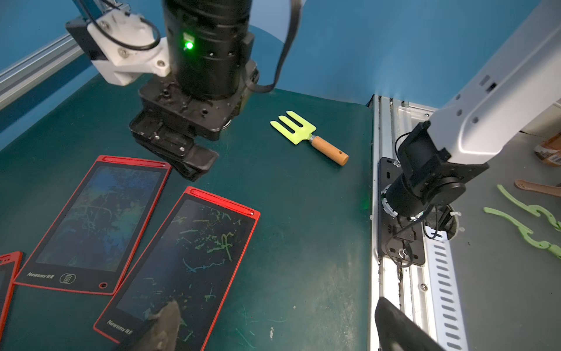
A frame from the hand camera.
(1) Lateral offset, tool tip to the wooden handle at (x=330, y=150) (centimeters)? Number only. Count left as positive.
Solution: -11
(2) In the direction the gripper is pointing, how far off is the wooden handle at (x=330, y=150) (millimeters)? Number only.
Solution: 314
